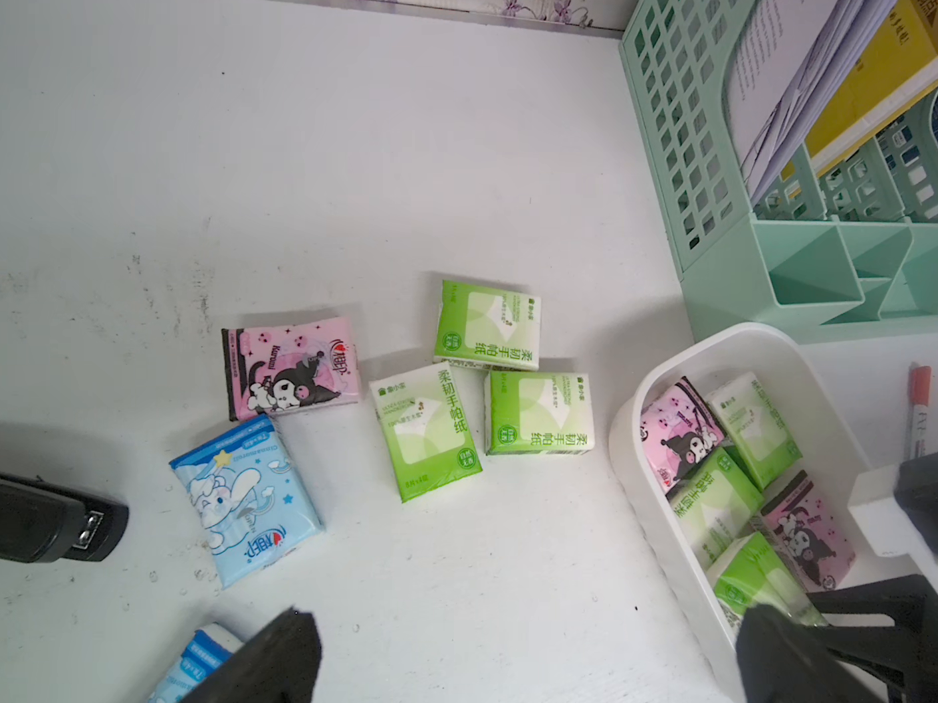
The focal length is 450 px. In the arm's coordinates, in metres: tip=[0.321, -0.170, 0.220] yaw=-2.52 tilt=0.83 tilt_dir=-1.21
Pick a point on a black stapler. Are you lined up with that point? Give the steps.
Black stapler: at (5, 511)
Going straight down, the gripper lands at: (442, 566)
Offset right in the picture ≈ -0.207 m
Offset up in the picture ≈ 0.028 m
Picture right, in the arm's axes = (cos(yaw), sin(yaw)) = (cos(-2.52), sin(-2.52)) = (-0.813, -0.582)
Picture up, in the arm's axes = (-sin(yaw), cos(yaw)) = (0.582, -0.813)
Move = offset right · picture right + offset up · picture up = -0.207 · (-0.813, -0.582) + 0.028 · (0.582, -0.813) = (0.185, 0.098) m
Goal = tip + move = (0.321, -0.170) + (0.185, 0.098) = (0.506, -0.072) m
Distance to move = √(0.185² + 0.098²) = 0.209 m
Lined up (within 0.02 m)? 0.209 ≥ 0.02, so no
